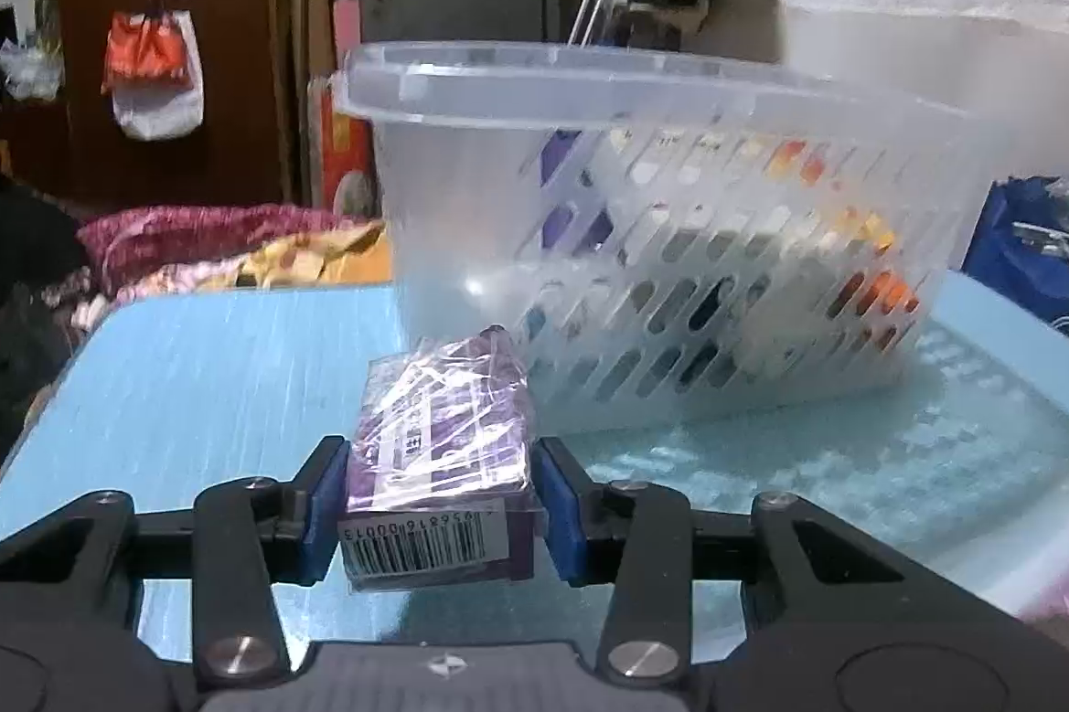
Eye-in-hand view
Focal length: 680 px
Q: When sorting by increasing size, is it an error if the purple pack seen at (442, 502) comes earlier than the basket seen at (686, 238)?
[1] yes
[2] no
A: [2]
Q: Is the purple pack less likely than the basket seen at (686, 238) to fit entirely within the robot hand?
[1] no
[2] yes
A: [1]
